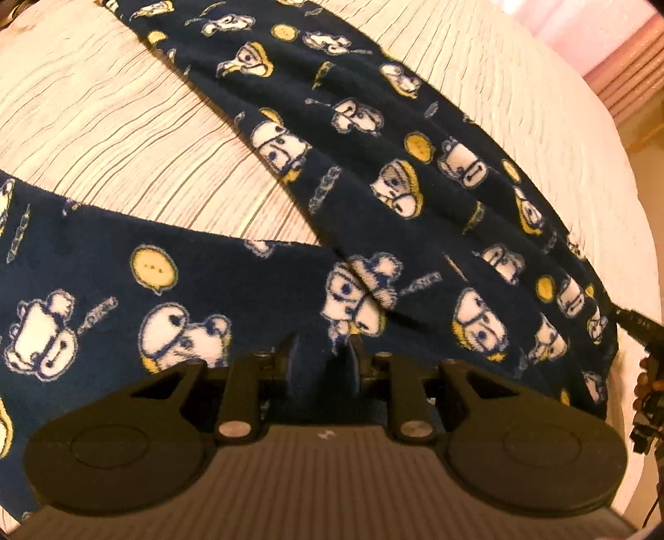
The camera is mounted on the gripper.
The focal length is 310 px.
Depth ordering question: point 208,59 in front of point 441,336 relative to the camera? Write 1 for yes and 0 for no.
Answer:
0
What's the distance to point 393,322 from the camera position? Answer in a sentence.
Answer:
Relative to the camera, point 393,322 sits at a depth of 20.1 centimeters.
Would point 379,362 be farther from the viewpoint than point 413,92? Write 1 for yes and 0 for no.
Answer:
0
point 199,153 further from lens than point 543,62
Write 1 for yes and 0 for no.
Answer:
0
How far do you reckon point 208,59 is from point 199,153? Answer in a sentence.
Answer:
Between point 208,59 and point 199,153, the distance is 12.5 centimeters.
